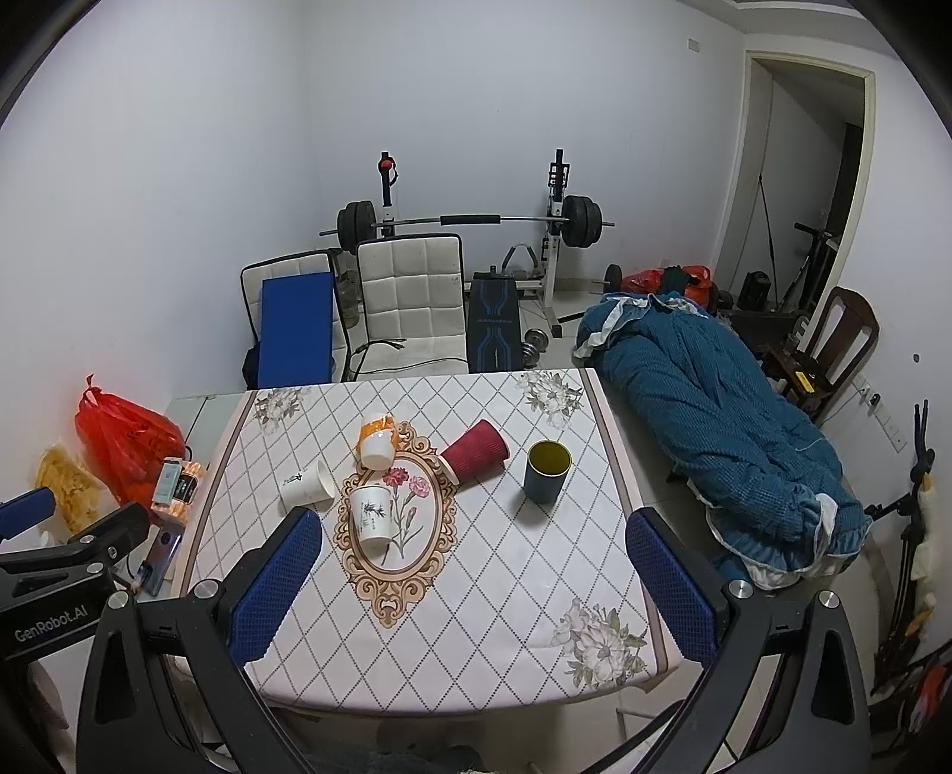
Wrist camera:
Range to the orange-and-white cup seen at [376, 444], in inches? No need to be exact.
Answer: Roughly 26 in from the viewpoint.
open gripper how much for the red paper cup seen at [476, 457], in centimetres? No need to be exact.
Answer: 9 cm
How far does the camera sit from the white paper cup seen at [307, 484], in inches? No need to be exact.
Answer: Its depth is about 24 in.
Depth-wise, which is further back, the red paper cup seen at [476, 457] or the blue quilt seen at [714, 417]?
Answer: The blue quilt is the farther one.
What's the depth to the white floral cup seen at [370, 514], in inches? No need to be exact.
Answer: Roughly 22 in.
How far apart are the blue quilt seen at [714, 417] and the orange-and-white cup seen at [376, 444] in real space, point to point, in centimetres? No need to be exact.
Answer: About 127 cm.
